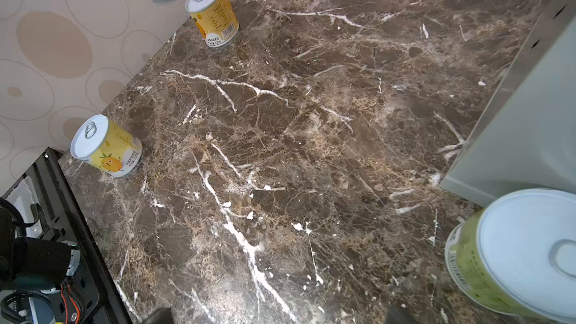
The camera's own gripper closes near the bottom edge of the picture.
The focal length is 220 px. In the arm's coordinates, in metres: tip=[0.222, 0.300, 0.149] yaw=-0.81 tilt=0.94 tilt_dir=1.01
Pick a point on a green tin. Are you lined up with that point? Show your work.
Green tin: pixel (521, 260)
Spot straight below the gripper: (321, 307)
Offset right in the image ≈ 0.135 m
Offset up in the image ≈ 0.026 m
Image right, in the arm's axes = (cos(yaw), sin(yaw)) = (cos(-0.81), sin(-0.81)) = (0.689, -0.724)
Image up, in the arm's axes = (-sin(yaw), cos(yaw)) = (0.724, 0.689)
Move = offset right × image right + offset up × image up = 0.135 × (0.689, -0.724) + 0.026 × (0.724, 0.689) = (0.112, -0.080) m
Goal = tip + move = (0.222, 0.300) + (0.112, -0.080) = (0.334, 0.220) m
Length of the move = √(0.112² + (-0.080)²) = 0.138 m
Lined up (within 0.02 m)? 0.138 ≥ 0.02, so no
